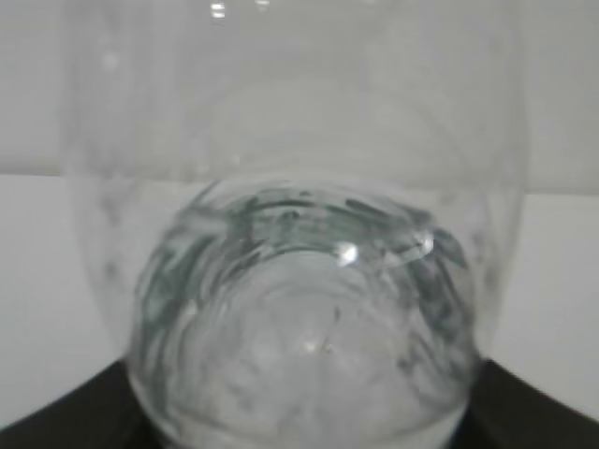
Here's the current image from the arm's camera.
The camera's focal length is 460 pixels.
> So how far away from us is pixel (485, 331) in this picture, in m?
0.300 meters
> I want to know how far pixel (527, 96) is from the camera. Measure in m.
0.412 meters
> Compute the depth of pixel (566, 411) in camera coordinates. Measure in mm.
68 millimeters
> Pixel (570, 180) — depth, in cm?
45.3 centimeters
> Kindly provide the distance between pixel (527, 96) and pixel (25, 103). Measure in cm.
47.0 centimeters
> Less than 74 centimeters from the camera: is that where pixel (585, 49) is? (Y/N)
Y
